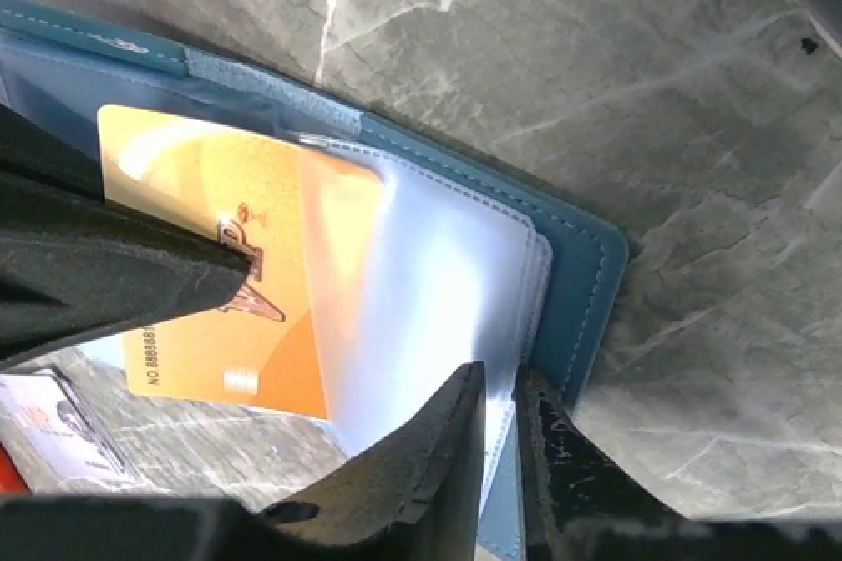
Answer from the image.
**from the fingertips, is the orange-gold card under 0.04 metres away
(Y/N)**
N.

